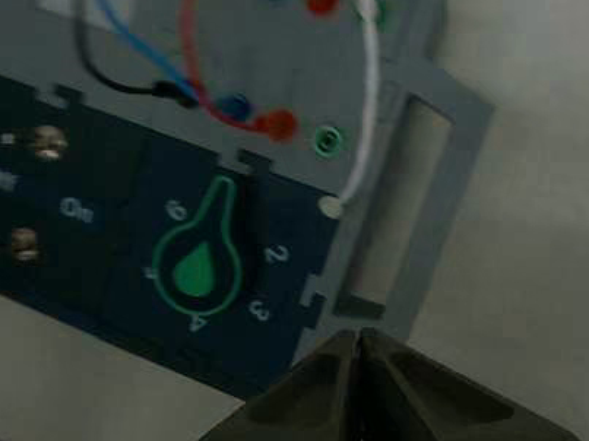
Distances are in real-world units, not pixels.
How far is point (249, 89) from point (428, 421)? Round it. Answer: 22 cm.
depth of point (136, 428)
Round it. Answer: 41 cm.
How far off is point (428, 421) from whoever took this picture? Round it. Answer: 9 cm.
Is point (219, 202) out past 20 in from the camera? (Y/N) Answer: N.
